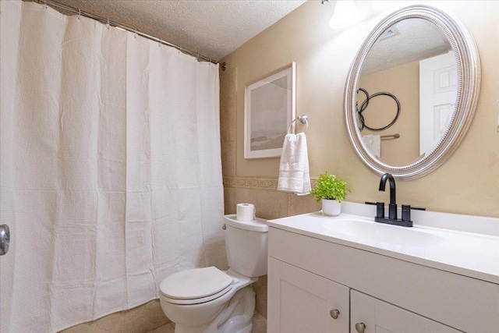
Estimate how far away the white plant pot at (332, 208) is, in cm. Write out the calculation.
Edge pixels: (321, 207), (341, 207)
Physical span ≈ 10.0 cm
Apparent span = 341 - 321 = 20 px
Focal length ≈ 220 px
Distance from the camera = focal length · physical span / apparent span = 220 · 10.0 / 20 = 110.0 cm
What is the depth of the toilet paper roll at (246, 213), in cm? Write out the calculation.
Edge pixels: (236, 212), (255, 212)
Physical span ≈ 12.9 cm
Apparent span = 255 - 236 = 19 px
Distance from the camera = focal length · physical span / apparent span = 220 · 12.9 / 19 = 149.4 cm
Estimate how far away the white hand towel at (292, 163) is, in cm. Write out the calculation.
Edge pixels: (297, 133), (297, 194)
Physical span ≈ 36.1 cm
Apparent span = 194 - 133 = 61 px
Distance from the camera = focal length · physical span / apparent span = 220 · 36.1 / 61 = 130.2 cm
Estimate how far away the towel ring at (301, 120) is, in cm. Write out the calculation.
Edge pixels: (288, 125), (308, 125)
Physical span ≈ 12.9 cm
Apparent span = 308 - 288 = 20 px
Distance from the camera = focal length · physical span / apparent span = 220 · 12.9 / 20 = 141.9 cm
